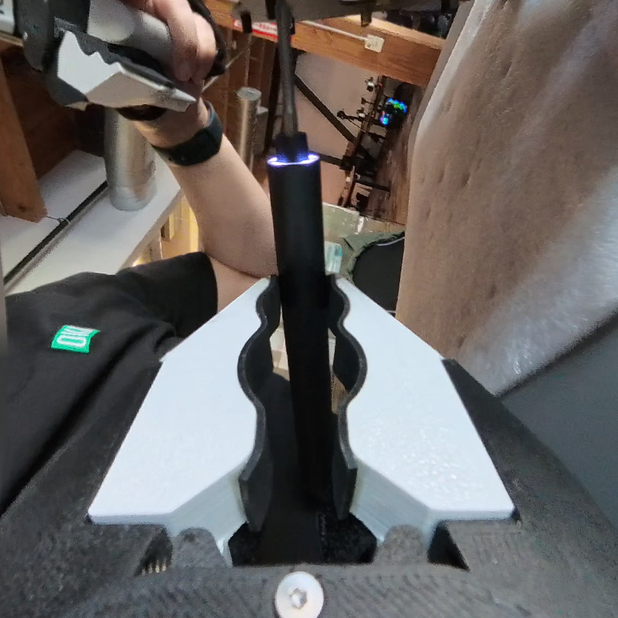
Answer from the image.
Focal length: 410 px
Between the spot at pixel x=37, y=419 and the black electric screwdriver at x=296, y=237, the one lying at greater depth is the spot at pixel x=37, y=419.
A string stretched from the spot at pixel x=167, y=328 to the black electric screwdriver at x=296, y=237 would measure twenty-eight centimetres.
Measured in 3D, the distance from the spot at pixel x=617, y=155 to the spot at pixel x=37, y=419 is thirty-one centimetres.
The camera's distance to the spot at pixel x=54, y=144 comes out to three hundred forty-five centimetres.
